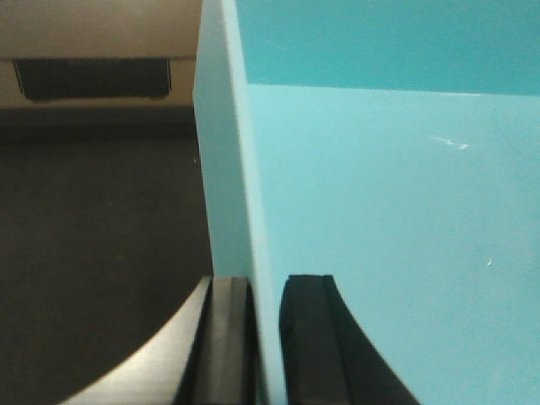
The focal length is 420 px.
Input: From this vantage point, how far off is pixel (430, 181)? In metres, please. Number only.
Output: 0.242
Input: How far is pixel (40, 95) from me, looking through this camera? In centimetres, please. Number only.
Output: 69.7
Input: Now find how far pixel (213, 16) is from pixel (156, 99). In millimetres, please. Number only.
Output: 606
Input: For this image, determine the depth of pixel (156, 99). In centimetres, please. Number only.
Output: 74.6
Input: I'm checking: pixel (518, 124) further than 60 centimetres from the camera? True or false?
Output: False
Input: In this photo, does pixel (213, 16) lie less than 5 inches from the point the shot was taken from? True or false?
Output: False
